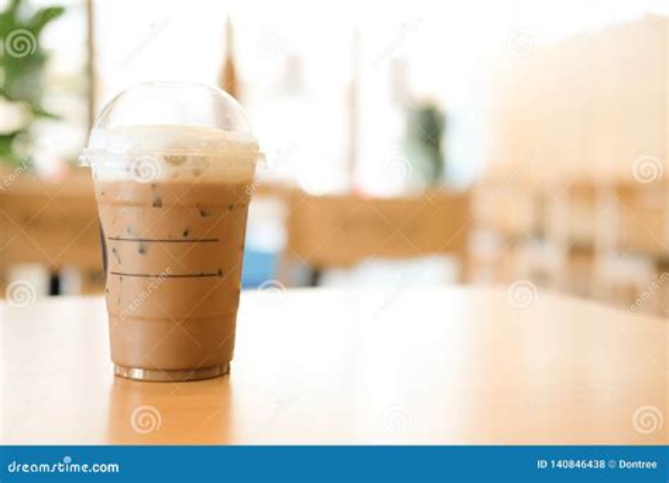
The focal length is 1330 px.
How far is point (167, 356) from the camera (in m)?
0.73
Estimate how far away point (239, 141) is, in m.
0.73
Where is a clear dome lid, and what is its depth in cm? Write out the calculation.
Pixel: (170, 123)
Edges: (92, 129), (247, 120)
Apparent size = sqrt((247 - 92)**2 + (129 - 120)**2) = 155 px
Real size ~ 8.7 cm
Distance from the camera = focal length * real size / apparent size = 1330 * 8.7 / 155 = 74.7 cm
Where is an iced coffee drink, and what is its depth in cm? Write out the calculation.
Pixel: (174, 243)
Edges: (171, 379), (174, 124)
Apparent size = sqrt((174 - 171)**2 + (379 - 124)**2) = 255 px
Real size ~ 13.9 cm
Distance from the camera = focal length * real size / apparent size = 1330 * 13.9 / 255 = 72.5 cm
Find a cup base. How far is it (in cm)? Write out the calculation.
Pixel: (171, 373)
Edges: (115, 373), (229, 370)
Apparent size = sqrt((229 - 115)**2 + (373 - 370)**2) = 114 px
Real size ~ 6.3 cm
Distance from the camera = focal length * real size / apparent size = 1330 * 6.3 / 114 = 73.5 cm
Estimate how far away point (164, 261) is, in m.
0.72
